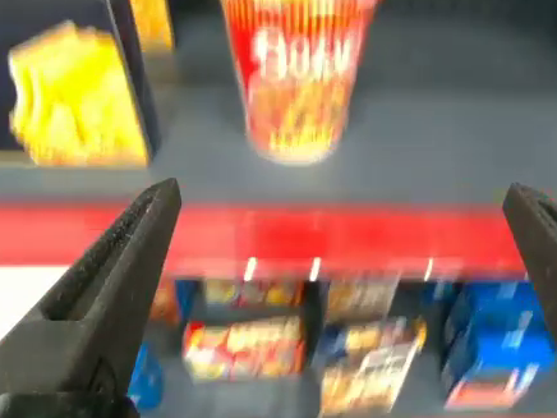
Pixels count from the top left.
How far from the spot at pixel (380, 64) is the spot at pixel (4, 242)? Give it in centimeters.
Somewhere around 31.7 cm.
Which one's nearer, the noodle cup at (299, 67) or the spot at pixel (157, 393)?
The noodle cup at (299, 67).
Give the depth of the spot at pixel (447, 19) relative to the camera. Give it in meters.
Approximately 0.453 m.
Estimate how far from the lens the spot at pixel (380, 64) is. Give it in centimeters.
I'd estimate 37.7 cm.
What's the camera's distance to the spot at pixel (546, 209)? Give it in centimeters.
The spot at pixel (546, 209) sits about 10.2 cm away.
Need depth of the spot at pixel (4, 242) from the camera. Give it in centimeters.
25.7 cm or so.
